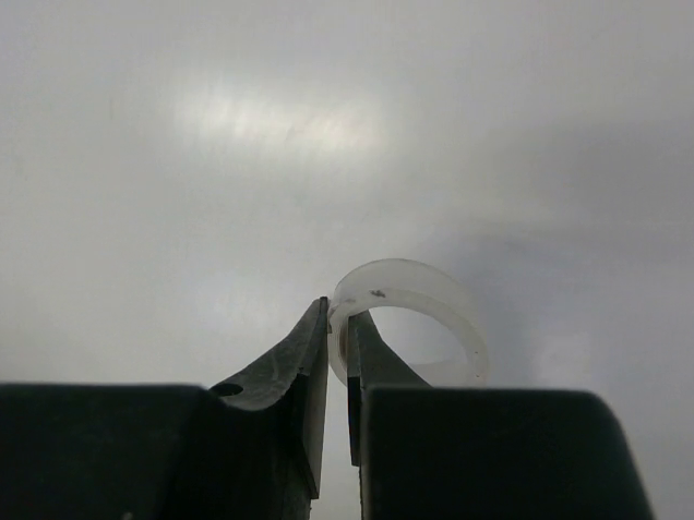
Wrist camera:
Please report the distance between the lens and pixel (91, 214).
approx. 0.276 m
distance from camera to pixel (330, 445)?
approx. 0.049 m
Say the depth of pixel (46, 271).
approx. 0.293 m
